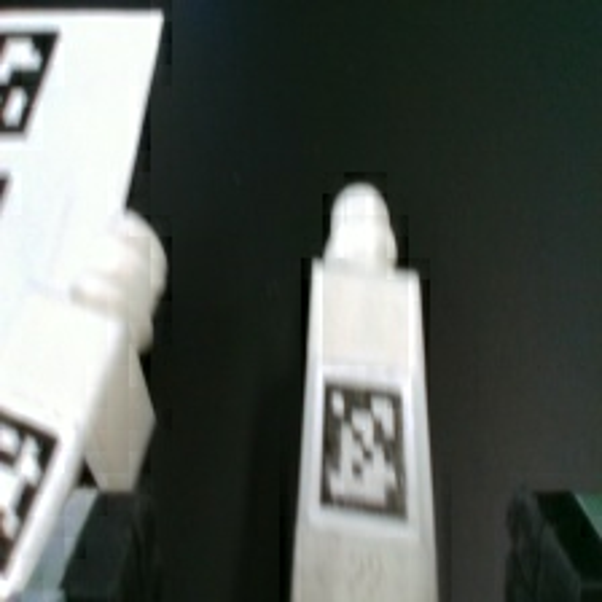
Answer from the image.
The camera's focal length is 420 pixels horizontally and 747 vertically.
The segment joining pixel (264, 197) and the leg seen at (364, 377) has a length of 7.9 cm.
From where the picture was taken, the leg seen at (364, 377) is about 10.5 cm away.
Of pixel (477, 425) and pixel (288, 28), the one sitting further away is pixel (288, 28).
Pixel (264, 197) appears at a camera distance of 16.9 cm.
